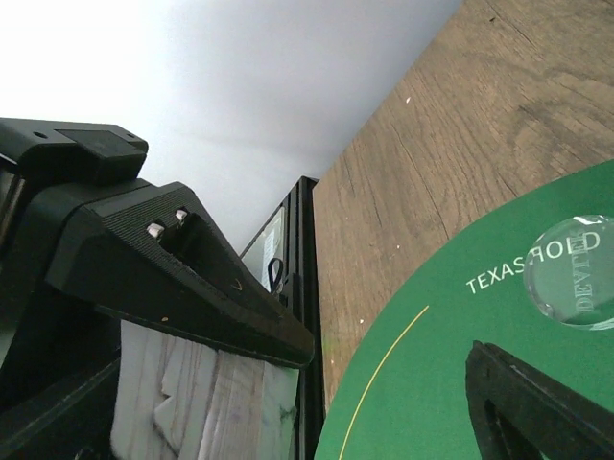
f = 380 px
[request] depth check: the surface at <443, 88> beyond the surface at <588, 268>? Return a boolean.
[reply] True
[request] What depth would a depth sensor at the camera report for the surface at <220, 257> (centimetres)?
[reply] 13.4 centimeters.
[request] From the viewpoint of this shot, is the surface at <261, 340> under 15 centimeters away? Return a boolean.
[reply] True
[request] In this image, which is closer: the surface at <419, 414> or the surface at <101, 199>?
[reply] The surface at <101, 199>.
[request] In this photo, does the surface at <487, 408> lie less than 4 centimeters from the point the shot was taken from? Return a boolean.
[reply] False
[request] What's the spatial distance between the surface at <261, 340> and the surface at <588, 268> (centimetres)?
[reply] 18.1 centimeters.
